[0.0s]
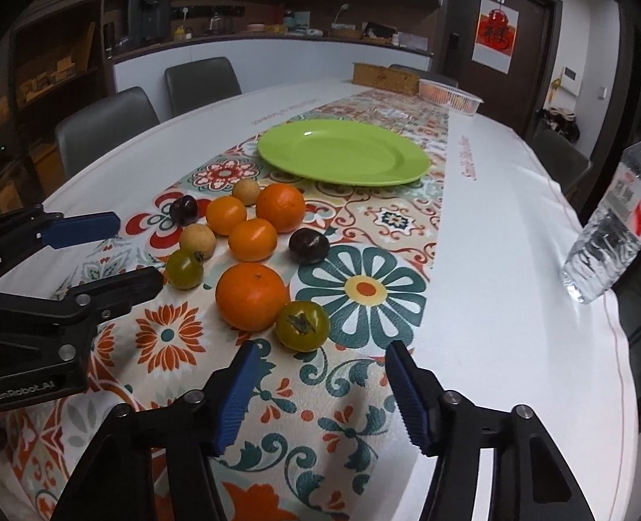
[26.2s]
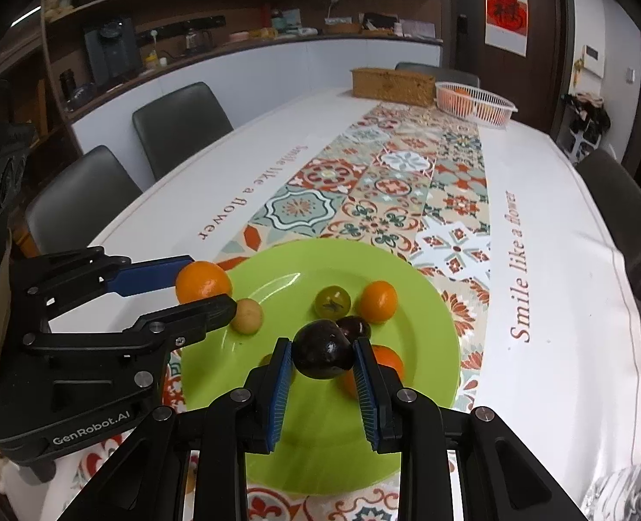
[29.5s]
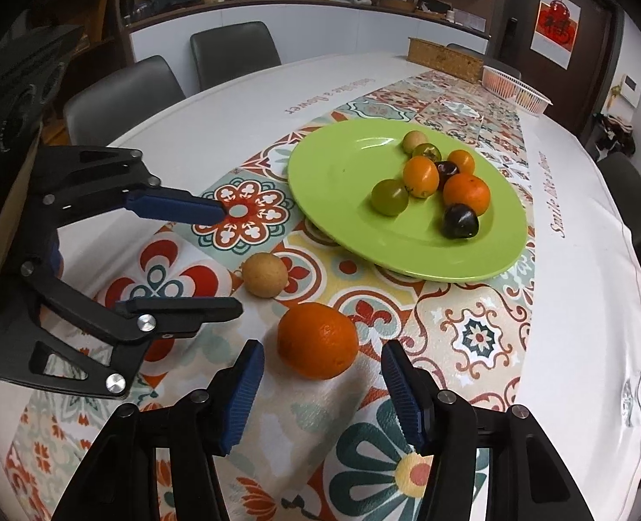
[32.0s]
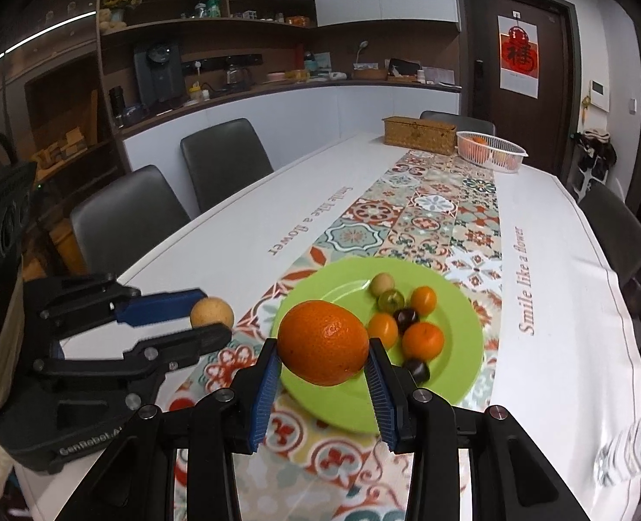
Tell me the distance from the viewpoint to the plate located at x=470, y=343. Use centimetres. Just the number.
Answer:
22.5
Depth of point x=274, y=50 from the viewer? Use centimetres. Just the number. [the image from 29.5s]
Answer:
86.1
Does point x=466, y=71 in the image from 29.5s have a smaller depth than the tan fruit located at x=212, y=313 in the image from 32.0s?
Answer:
No.
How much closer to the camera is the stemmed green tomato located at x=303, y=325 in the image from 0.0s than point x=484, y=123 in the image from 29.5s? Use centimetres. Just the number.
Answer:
23.9
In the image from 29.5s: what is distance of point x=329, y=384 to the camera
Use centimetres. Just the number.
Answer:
12.8
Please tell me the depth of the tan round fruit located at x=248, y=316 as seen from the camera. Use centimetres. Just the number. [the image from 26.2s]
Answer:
20.2
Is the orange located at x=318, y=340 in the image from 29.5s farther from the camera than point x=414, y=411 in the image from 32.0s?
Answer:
Yes.
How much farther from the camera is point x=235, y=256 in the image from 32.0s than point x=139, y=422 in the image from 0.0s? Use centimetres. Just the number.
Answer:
35.2
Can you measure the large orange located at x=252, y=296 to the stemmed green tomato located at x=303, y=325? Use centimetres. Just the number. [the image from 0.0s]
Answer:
3.0
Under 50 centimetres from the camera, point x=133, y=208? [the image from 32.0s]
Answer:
No.
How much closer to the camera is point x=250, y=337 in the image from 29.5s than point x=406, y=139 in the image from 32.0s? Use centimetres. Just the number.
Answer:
68.7
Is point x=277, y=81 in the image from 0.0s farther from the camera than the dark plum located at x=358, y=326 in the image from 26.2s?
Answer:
Yes.
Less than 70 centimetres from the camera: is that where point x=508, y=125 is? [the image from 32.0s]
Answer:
No.
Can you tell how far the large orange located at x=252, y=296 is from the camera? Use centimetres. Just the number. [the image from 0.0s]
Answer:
13.4
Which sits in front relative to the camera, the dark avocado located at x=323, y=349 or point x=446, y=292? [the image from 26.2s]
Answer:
dark avocado located at x=323, y=349
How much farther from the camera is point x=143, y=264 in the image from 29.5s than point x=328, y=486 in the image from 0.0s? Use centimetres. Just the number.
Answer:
7.9
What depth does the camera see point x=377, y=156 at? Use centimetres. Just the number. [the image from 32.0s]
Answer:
76.5
